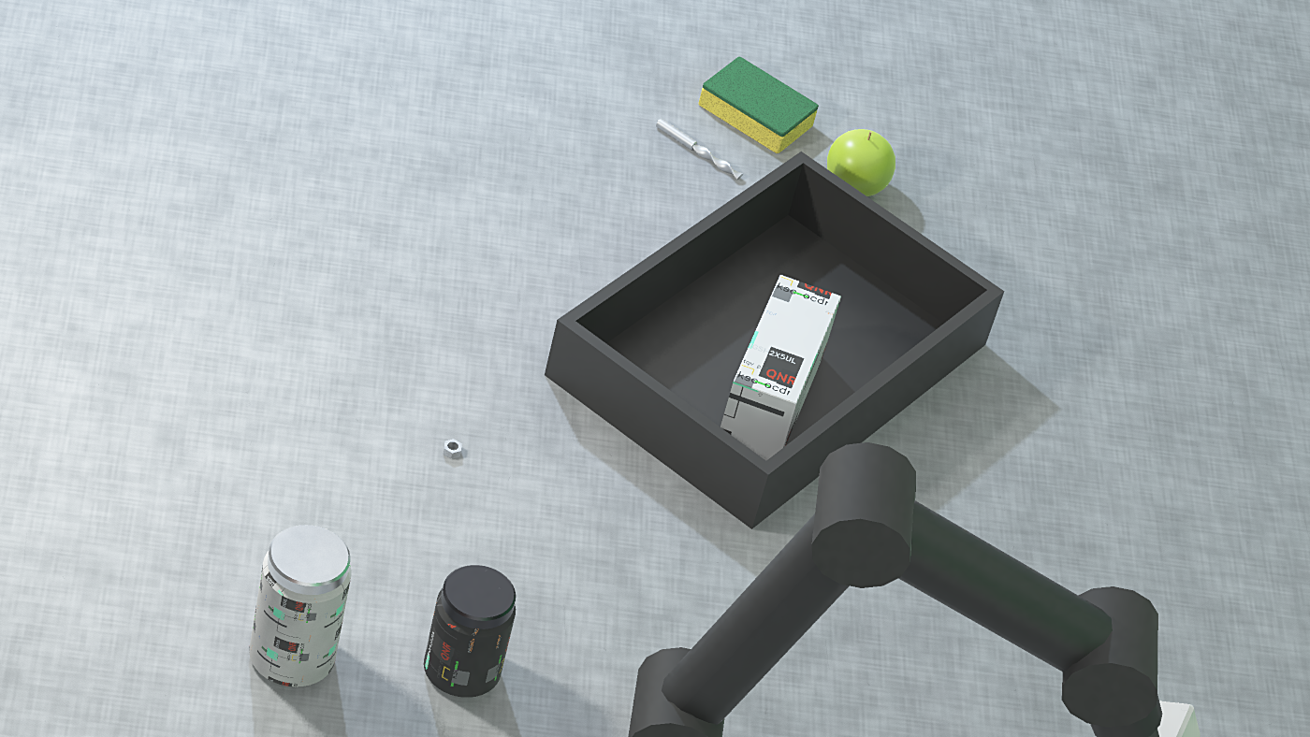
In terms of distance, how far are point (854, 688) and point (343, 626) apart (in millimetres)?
461

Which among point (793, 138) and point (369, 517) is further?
point (793, 138)

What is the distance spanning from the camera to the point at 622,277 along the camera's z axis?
3.396 meters

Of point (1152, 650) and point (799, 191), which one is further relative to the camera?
point (799, 191)

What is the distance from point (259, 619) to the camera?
9.923ft

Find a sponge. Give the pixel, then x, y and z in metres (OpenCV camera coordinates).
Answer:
[758, 105], at (0.108, -0.274, 3.685)

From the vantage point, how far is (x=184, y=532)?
316.5 cm

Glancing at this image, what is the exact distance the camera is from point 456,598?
3.026 metres

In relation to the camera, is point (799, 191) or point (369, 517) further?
point (799, 191)

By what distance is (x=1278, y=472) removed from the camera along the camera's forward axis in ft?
11.426

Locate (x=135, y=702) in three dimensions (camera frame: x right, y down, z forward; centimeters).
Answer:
(-44.3, 28.5, 301.9)

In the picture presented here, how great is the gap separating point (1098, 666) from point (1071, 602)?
5.4 cm

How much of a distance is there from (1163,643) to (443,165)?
87.3cm

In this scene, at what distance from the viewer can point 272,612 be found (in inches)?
118.11

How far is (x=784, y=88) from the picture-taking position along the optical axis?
3.713m

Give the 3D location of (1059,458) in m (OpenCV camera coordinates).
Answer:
(0.393, 0.088, 3.439)

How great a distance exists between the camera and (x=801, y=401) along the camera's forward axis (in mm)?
3375

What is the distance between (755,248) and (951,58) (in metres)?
0.417
